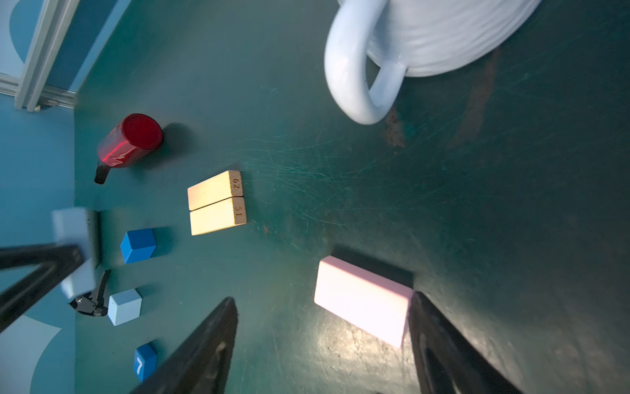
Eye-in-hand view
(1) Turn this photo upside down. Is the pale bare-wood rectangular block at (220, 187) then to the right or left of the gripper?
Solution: right
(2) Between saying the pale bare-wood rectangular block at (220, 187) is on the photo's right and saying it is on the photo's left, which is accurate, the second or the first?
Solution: the second
